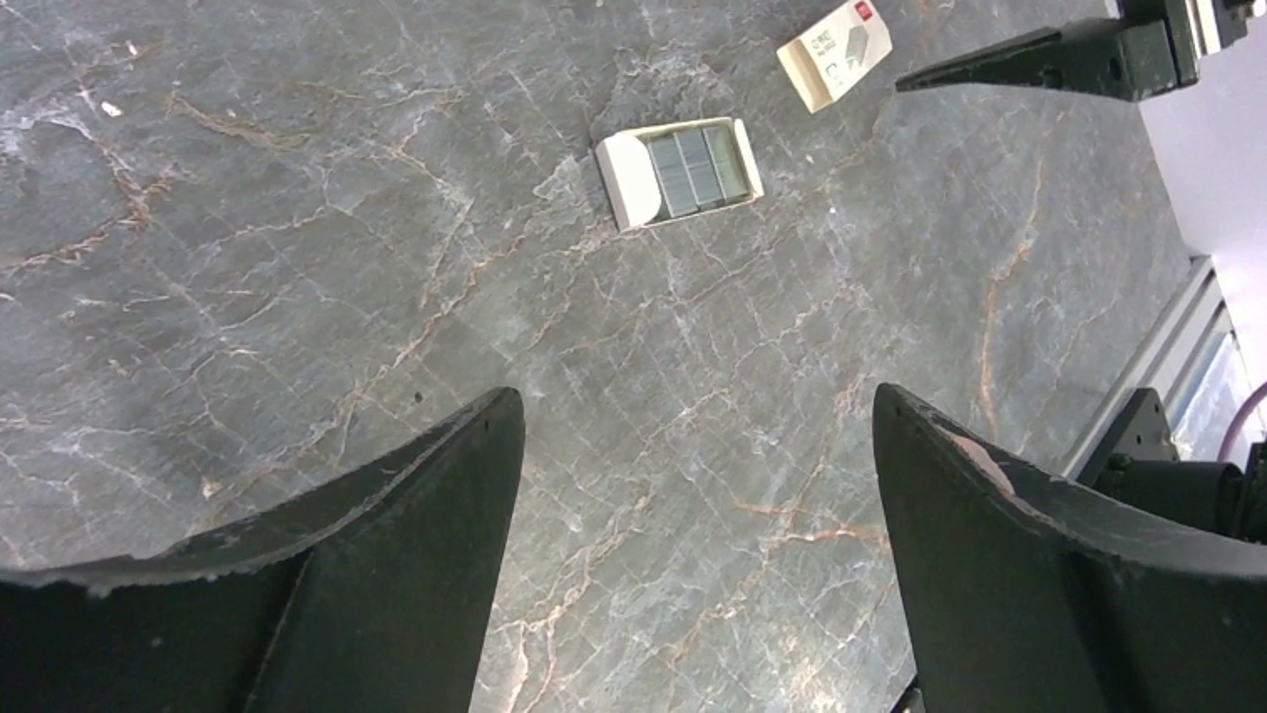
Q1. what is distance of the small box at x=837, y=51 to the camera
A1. 30.6 cm

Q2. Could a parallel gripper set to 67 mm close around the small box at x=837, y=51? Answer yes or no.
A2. Yes

